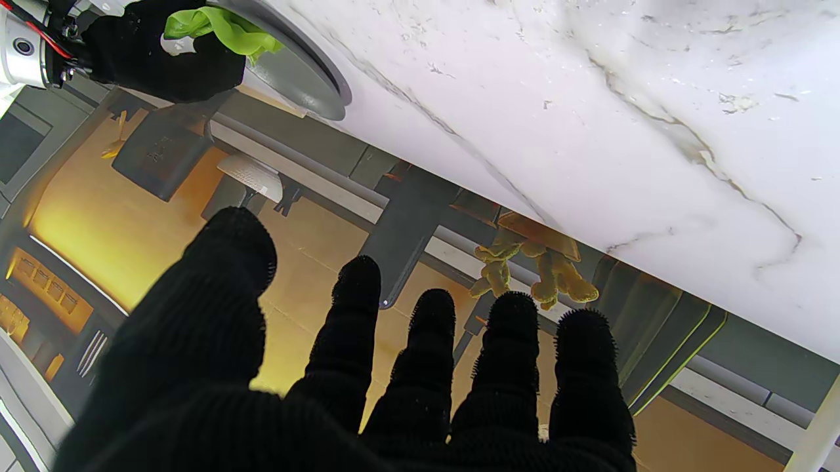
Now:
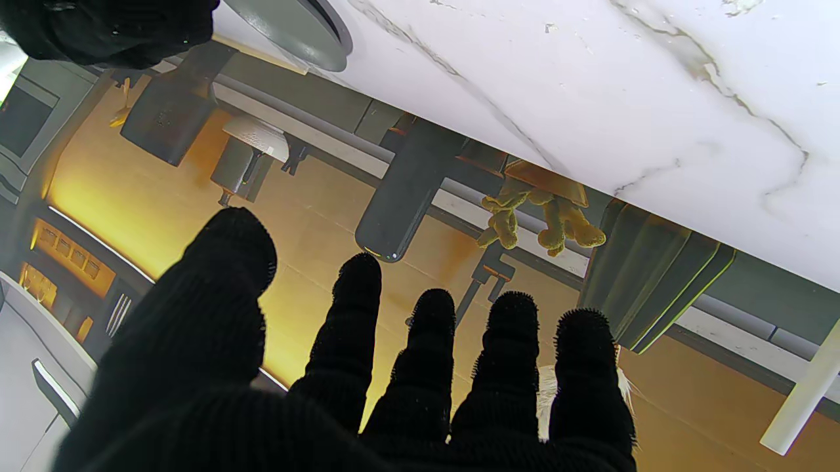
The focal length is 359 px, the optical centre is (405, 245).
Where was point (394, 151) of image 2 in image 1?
[389, 197]
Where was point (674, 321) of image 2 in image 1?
[669, 382]
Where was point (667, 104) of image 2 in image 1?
[662, 180]
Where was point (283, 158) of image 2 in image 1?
[277, 199]
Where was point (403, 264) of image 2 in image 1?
[395, 311]
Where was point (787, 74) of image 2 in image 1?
[782, 167]
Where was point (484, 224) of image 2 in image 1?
[477, 274]
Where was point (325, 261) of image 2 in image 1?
[314, 305]
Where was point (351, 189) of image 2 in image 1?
[343, 232]
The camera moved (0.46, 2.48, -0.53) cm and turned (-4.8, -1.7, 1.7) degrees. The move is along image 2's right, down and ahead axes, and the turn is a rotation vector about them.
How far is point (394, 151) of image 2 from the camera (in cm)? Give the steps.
In image 1: (389, 197)
Lens distortion: small
Corrected for the turn = (389, 197) rotated by (4.8, 1.7, -1.7) degrees = (398, 166)
Parallax in y = 166 - 151 = 15 px
Pixels from centre = 166 - 245 = -79 px
Depth = (focal length * move down - pixels from centre * move ahead) / parallax = (359 * 2.48 - (-79) * (-0.53)) / 15 = (890.32 - 41.87) / 15 = 848.45 / 15 = 56.6 cm
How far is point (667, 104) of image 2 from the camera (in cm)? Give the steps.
In image 1: (662, 180)
Lens distortion: small
Corrected for the turn = (662, 180) rotated by (4.8, 1.7, -1.7) degrees = (681, 138)
Parallax in y = 138 - 104 = 34 px
Pixels from centre = 138 - 245 = -107 px
Depth = (focal length * move down - pixels from centre * move ahead) / parallax = (359 * 2.48 - (-107) * (-0.53)) / 34 = (890.32 - 56.71) / 34 = 833.61 / 34 = 24.5 cm
